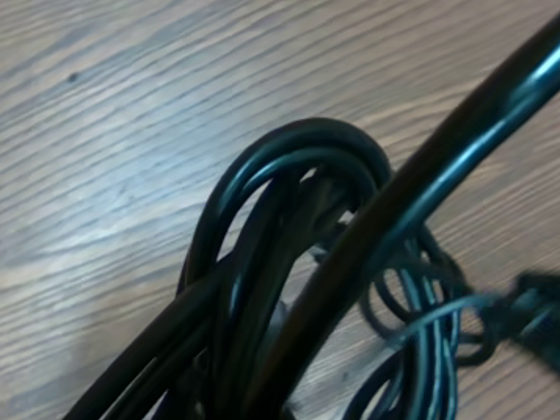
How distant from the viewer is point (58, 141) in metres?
0.297

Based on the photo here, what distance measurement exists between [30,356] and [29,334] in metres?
0.013

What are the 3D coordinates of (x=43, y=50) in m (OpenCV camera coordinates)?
(-0.145, -0.097, 0.300)

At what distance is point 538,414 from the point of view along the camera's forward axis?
358 mm

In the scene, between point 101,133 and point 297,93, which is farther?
point 297,93

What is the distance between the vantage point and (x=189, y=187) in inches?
12.35

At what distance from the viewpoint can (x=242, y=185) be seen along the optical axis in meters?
0.099

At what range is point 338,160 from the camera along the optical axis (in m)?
0.102

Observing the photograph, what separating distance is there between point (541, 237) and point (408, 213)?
13.69 inches

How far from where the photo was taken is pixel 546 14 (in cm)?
39.1

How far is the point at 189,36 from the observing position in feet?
1.060

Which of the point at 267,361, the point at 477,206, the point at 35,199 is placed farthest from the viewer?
the point at 477,206

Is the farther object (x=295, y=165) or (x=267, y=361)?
(x=295, y=165)

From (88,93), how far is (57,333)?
14.5 cm

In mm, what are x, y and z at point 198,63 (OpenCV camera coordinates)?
(-52, -94, 323)

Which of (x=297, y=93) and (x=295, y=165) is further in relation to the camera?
(x=297, y=93)

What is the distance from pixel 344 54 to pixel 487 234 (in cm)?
15.7

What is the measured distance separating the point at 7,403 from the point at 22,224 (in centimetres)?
10.3

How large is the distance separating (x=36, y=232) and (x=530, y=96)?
0.937 ft

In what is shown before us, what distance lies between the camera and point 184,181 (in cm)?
31.3

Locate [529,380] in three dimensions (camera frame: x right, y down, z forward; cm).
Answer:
(16.8, 11.5, 35.9)

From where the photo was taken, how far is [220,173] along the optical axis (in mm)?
320

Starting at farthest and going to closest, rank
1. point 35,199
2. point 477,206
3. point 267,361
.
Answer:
point 477,206 → point 35,199 → point 267,361
